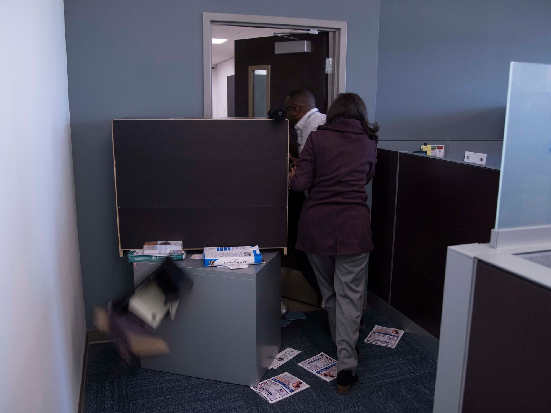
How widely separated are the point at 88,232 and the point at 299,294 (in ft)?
4.69

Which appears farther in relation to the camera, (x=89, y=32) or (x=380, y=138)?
(x=380, y=138)

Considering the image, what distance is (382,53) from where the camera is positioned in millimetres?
3925

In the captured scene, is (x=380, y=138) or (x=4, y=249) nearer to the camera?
(x=4, y=249)

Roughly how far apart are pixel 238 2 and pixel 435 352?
2261 mm

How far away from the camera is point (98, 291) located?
2.77 meters

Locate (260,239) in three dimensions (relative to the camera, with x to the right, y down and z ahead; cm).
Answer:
(-8, 17, 244)

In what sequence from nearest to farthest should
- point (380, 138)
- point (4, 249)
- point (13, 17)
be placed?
point (4, 249), point (13, 17), point (380, 138)

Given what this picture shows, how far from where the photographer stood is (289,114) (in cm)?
282

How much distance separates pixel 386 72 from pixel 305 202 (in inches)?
79.0

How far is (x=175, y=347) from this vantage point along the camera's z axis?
2.41 meters

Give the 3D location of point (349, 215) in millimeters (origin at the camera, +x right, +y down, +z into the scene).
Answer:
(354, 43, 2275)

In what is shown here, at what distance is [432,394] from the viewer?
2272 millimetres

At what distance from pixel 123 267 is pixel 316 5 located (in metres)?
1.92

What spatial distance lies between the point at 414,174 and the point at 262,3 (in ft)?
4.34

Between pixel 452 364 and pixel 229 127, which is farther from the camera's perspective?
pixel 229 127

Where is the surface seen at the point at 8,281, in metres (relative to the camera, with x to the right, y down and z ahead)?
(-0.59, 0.17, 1.06)

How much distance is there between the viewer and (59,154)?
83.5 inches

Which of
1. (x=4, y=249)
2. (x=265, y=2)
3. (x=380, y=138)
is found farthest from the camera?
(x=380, y=138)

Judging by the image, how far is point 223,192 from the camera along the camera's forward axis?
2.37 m

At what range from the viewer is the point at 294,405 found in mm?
2201

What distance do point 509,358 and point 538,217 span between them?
1.23 feet

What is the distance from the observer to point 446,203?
2505 mm
